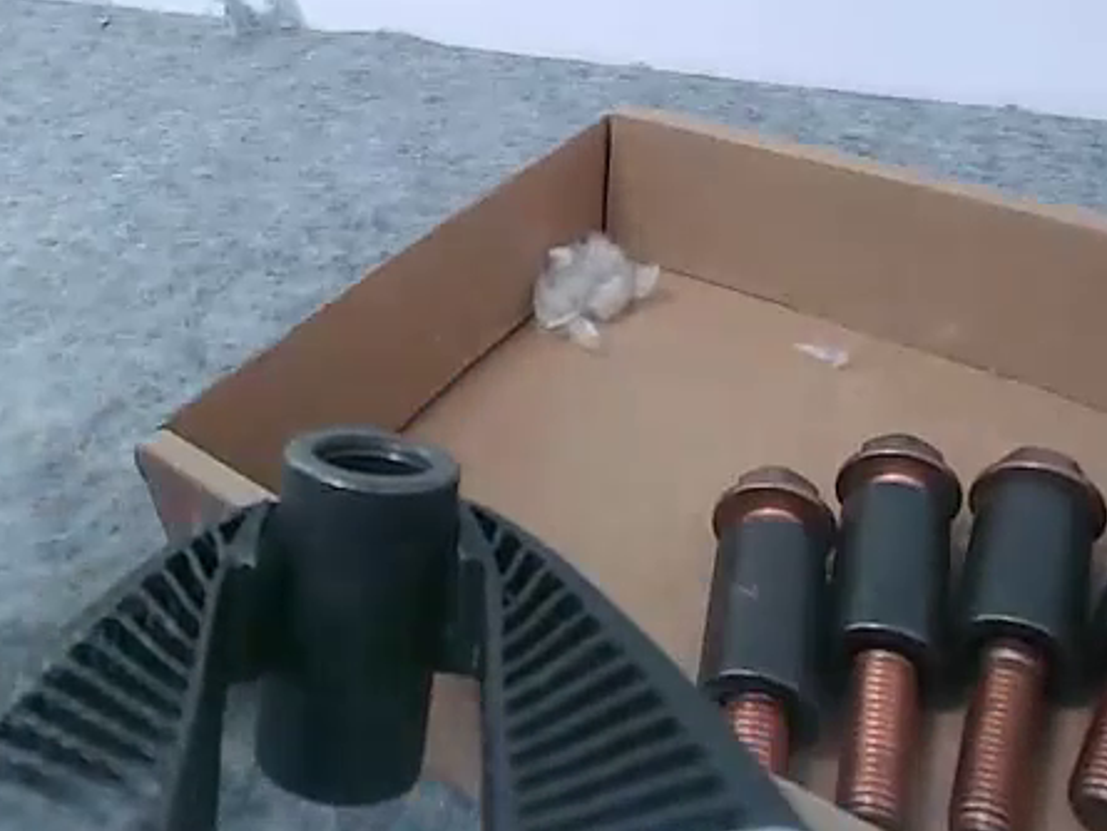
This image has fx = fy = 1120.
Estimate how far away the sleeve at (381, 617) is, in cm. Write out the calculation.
Real size ≈ 2.1 cm
Edge pixels: (264, 610), (452, 622)
Size in pixels = √((452 − 264)² + (622 − 610)²) = 188 px
Depth = focal length × real size ÷ size in pixels = 1120 × 2.1 ÷ 188 = 12.5 cm
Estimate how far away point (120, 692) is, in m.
0.094
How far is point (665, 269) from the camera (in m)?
0.306
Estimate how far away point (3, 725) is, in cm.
8.8
